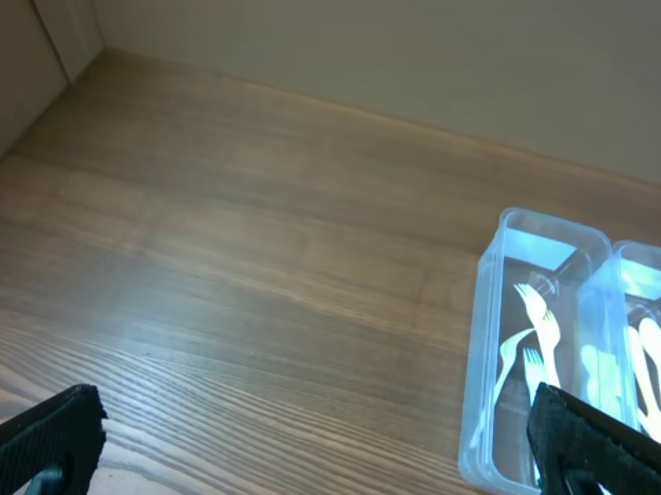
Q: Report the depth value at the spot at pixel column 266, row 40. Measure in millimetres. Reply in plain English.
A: The spot at pixel column 266, row 40 sits 700 mm from the camera.
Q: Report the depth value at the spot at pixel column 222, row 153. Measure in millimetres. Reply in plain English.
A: The spot at pixel column 222, row 153 sits 684 mm from the camera.
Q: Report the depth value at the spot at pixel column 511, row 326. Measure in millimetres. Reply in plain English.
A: The spot at pixel column 511, row 326 sits 573 mm from the camera.
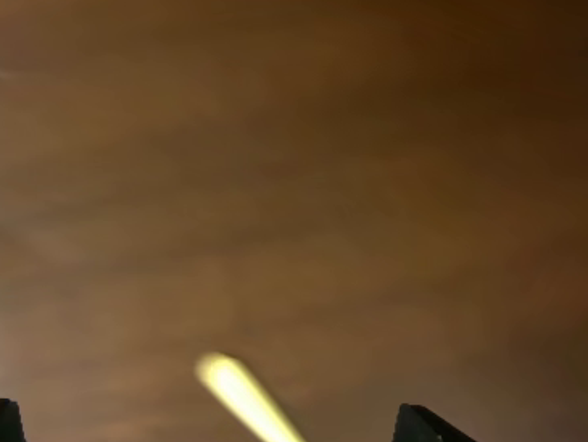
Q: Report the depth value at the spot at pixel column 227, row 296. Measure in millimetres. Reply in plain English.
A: The spot at pixel column 227, row 296 sits 331 mm from the camera.
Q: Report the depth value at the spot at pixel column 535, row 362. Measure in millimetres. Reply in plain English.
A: The spot at pixel column 535, row 362 sits 343 mm from the camera.
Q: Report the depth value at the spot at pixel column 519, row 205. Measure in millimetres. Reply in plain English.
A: The spot at pixel column 519, row 205 sits 372 mm from the camera.
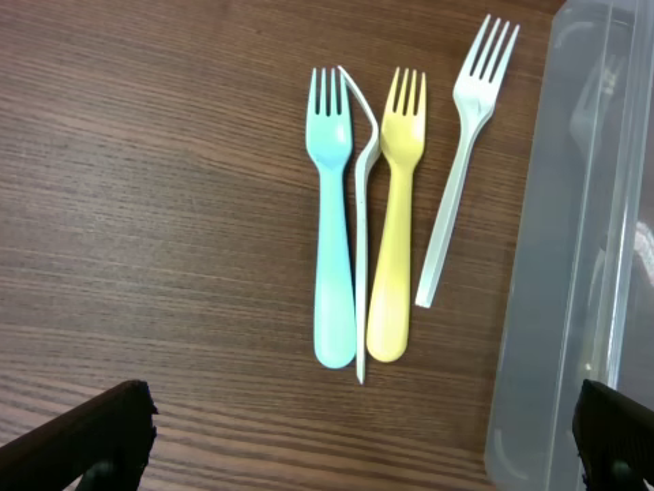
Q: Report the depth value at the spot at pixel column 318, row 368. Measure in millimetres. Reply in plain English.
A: The spot at pixel column 318, row 368 sits 232 mm from the camera.
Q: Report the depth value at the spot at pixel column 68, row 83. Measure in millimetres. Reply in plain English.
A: The spot at pixel column 68, row 83 sits 241 mm from the camera.
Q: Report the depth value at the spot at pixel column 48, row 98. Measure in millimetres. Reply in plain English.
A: The spot at pixel column 48, row 98 sits 239 mm from the camera.
